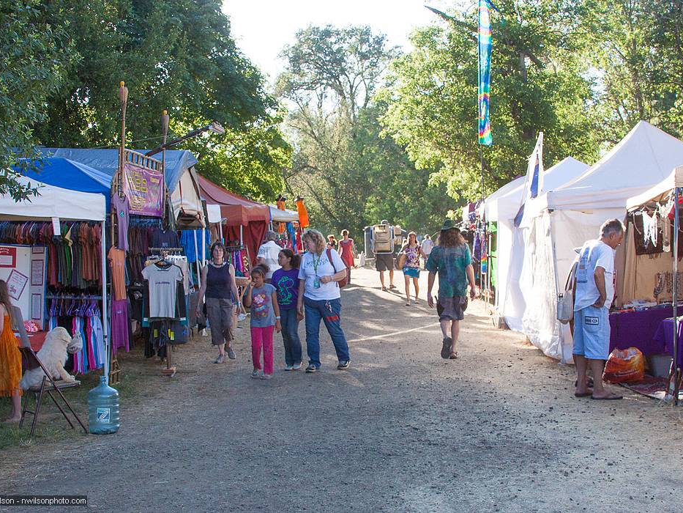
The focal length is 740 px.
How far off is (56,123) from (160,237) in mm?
9797

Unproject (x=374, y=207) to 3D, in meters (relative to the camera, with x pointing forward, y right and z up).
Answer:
(49.53, 2.21, 3.27)

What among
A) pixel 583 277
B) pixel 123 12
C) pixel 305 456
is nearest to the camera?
pixel 305 456

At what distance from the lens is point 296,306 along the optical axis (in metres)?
9.82

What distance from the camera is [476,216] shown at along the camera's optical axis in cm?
1948

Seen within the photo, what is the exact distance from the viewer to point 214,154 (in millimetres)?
25732

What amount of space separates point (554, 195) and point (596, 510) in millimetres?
6228

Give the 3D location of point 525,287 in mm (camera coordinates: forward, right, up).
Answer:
(12435, 3093, -524)

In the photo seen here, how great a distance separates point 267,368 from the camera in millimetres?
9638

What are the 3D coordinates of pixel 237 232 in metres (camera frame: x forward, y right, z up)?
(19.75, -2.79, 0.64)

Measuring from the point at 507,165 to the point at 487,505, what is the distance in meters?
23.3

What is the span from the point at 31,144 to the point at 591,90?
28.4 metres

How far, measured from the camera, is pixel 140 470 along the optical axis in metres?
5.69

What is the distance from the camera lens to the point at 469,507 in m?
4.70

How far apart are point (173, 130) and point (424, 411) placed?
18721mm

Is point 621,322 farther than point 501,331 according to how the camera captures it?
No

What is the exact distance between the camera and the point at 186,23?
22.9 meters

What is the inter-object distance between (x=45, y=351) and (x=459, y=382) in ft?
15.8

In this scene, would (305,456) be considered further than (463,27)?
No

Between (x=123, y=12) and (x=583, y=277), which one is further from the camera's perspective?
(x=123, y=12)

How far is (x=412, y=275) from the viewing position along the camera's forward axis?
61.9ft

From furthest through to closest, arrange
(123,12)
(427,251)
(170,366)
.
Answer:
(427,251) → (123,12) → (170,366)

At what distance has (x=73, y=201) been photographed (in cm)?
822
